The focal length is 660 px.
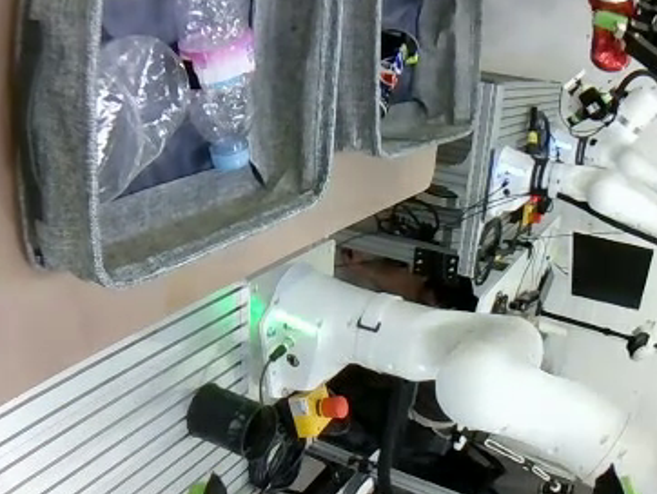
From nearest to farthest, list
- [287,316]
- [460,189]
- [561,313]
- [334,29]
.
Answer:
1. [334,29]
2. [287,316]
3. [460,189]
4. [561,313]

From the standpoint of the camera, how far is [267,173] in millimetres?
629

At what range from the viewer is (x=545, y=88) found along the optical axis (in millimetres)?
2319

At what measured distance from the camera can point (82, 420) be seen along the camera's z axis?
2.295 feet

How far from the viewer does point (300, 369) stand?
39.26 inches

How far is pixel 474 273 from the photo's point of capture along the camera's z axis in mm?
2074

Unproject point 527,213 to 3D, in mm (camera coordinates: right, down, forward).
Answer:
(705, -128, 2274)

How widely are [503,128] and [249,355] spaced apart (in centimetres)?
131.0

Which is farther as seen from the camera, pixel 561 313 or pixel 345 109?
pixel 561 313

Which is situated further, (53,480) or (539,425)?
(539,425)

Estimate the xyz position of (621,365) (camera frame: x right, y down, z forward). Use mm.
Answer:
(1704, 668, 3520)

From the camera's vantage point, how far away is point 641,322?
3.41 m

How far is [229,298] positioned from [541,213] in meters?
1.66

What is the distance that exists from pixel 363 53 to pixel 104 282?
1.254ft

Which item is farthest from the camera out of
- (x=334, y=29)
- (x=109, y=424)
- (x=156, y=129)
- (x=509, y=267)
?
(x=509, y=267)

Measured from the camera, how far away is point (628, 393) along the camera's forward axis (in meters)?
3.53

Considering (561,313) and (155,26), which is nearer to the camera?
(155,26)

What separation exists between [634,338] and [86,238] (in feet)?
9.73

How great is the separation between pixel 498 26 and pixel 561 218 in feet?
4.63

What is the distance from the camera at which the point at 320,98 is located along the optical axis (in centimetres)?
59.1

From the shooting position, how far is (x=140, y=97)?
433mm

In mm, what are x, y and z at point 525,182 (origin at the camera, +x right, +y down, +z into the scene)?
(595, -204, 1938)

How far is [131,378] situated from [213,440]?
175mm
